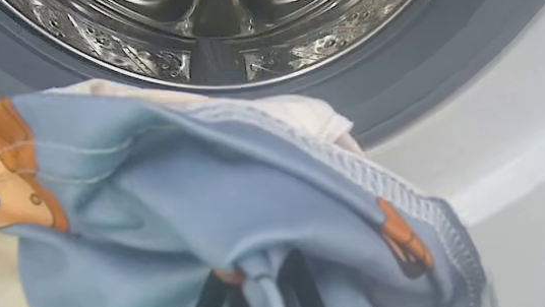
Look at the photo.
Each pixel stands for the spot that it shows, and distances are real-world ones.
What is the distance between the point at column 430, row 21 and the point at column 267, row 26, measured point to point?
Close to 35.7cm.
What's the z-distance of the point at column 430, row 21 from the camera?
It's 26.3cm away.
Let me know whether the point at column 441, row 166 is farther from the camera than 70cm.
No.
